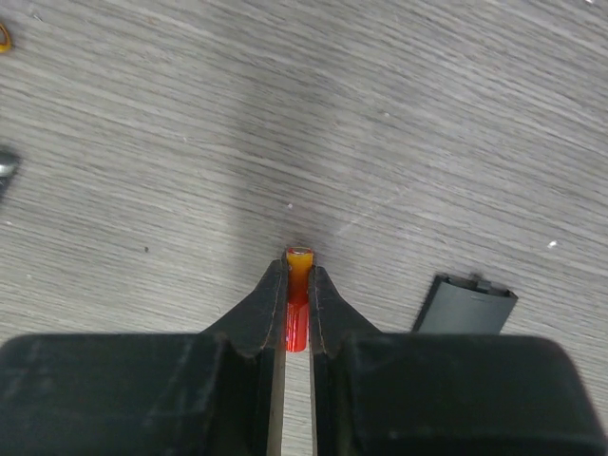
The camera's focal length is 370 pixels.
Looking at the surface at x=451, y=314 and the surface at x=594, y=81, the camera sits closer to the surface at x=594, y=81.
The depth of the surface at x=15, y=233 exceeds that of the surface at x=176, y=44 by 2 cm.
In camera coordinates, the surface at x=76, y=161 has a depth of 13 cm.
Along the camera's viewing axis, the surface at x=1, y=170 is 13 cm out.
